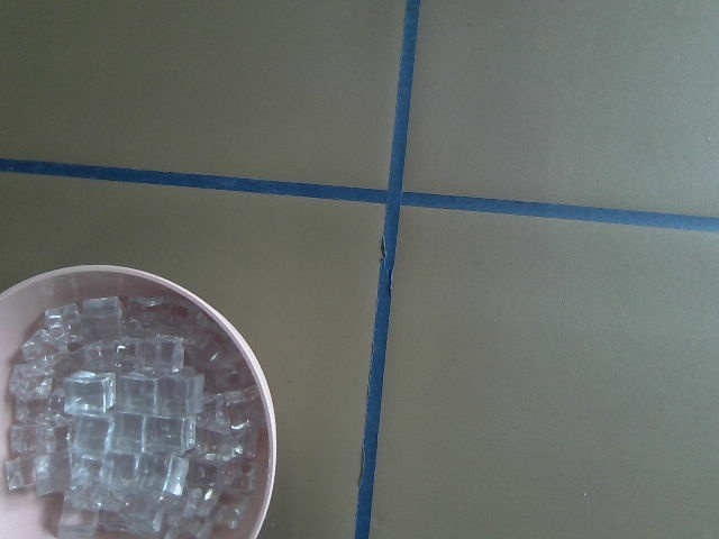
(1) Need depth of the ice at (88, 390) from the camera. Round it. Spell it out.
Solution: thirty-two centimetres
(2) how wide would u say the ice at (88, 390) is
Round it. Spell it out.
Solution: three centimetres
